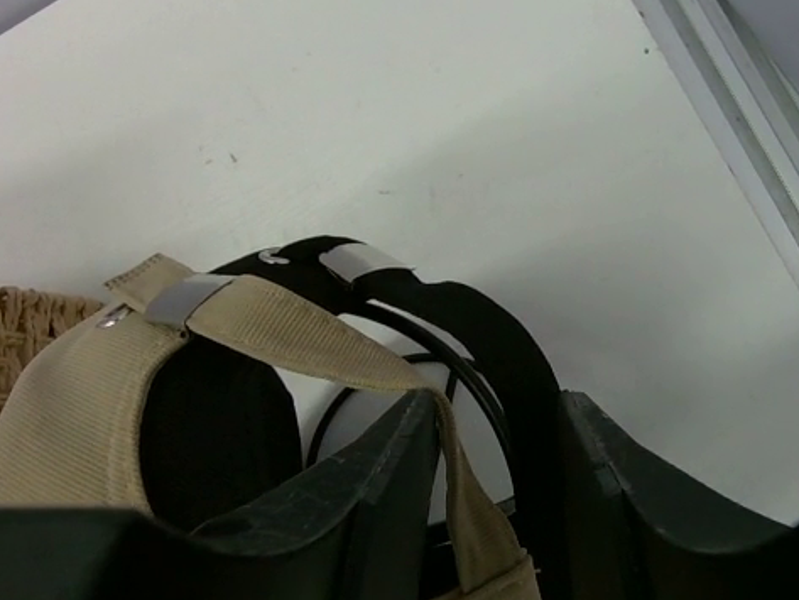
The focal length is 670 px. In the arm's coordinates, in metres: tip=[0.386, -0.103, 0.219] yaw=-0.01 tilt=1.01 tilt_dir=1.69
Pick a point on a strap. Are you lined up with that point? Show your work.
Strap: pixel (254, 318)
Going straight down, the gripper lands at: (491, 392)
Error right in the image ~ -0.056 m
Error up in the image ~ 0.017 m
Image right, in the arm's axes = (cos(yaw), sin(yaw)) = (cos(-0.01), sin(-0.01)) = (1.000, -0.010)
Image up, in the arm's axes = (-sin(yaw), cos(yaw)) = (0.010, 1.000)
Move = error right * image right + error up * image up = -0.056 * (1.000, -0.010) + 0.017 * (0.010, 1.000) = (-0.056, 0.018) m
Goal = tip + move = (0.386, -0.103) + (-0.056, 0.018) = (0.330, -0.085) m
Length of the move = sqrt((-0.056)**2 + 0.018**2) = 0.059 m
Lined up (within 0.02 m)? 0.059 >= 0.02, so no
